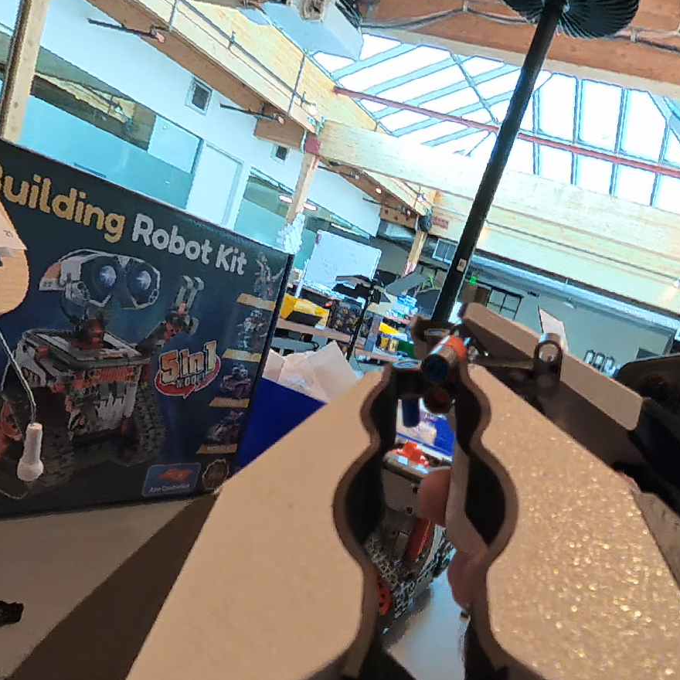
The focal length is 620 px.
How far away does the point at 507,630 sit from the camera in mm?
66

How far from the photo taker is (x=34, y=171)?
0.398 m

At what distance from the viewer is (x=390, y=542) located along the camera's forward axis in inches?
16.96

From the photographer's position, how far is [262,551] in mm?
83

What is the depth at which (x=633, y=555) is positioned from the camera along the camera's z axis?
7.5cm
